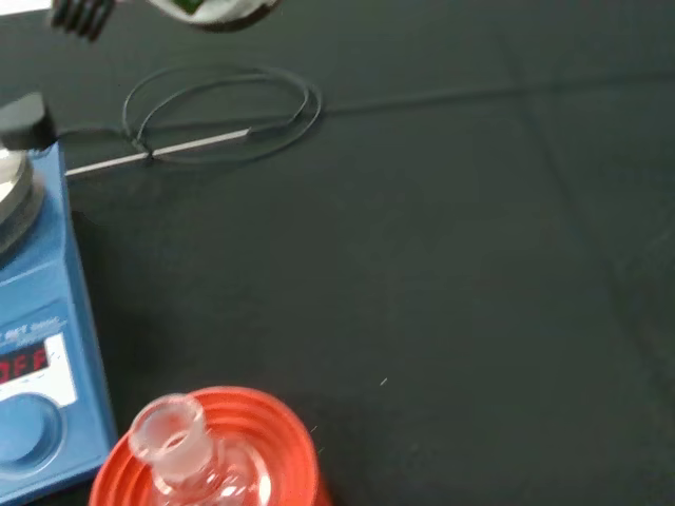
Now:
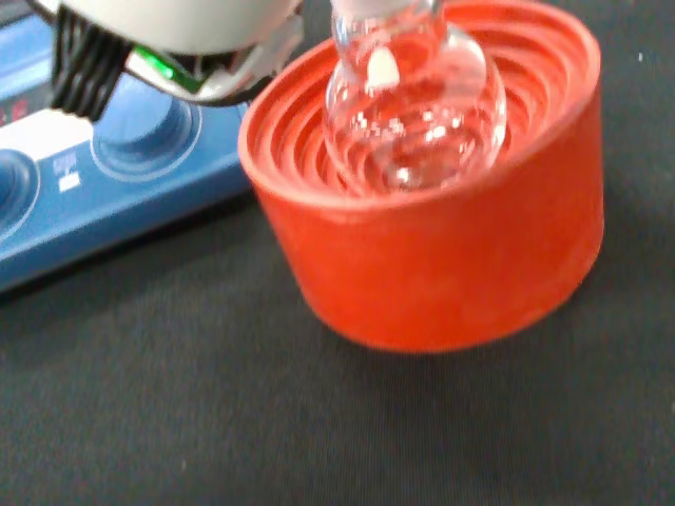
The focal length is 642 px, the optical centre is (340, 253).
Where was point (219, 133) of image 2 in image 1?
[79, 441]
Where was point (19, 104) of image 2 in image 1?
out of view
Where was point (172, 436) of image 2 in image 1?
out of view
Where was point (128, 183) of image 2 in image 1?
[6, 480]
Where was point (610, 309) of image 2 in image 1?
out of view
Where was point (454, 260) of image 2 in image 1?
out of view
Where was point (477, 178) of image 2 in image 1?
out of view
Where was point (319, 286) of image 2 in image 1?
out of view
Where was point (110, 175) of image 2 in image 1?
out of view
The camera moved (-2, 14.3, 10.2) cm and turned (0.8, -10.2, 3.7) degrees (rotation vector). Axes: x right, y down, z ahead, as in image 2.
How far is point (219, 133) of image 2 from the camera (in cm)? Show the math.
Same point in image 1: (79, 441)
Lens distortion: small
Without the rotation = (79, 441) rotated by (-0.8, 10.2, -3.7) degrees = (216, 453)
Shift in y = 453 - 133 = 320 px
Pixels from centre = 453 - 253 = 200 px
Depth = (focal length * move down - pixels from centre * move ahead) / shift = (642 * 14.3 - 200 * 10.2) / 320 = (9180.6 - 2040) / 320 = 7140.6 / 320 = 22.3 cm
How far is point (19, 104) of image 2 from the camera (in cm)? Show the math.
Same point in image 1: out of view, so can't triangulate
Depth ≈ 25.1 cm
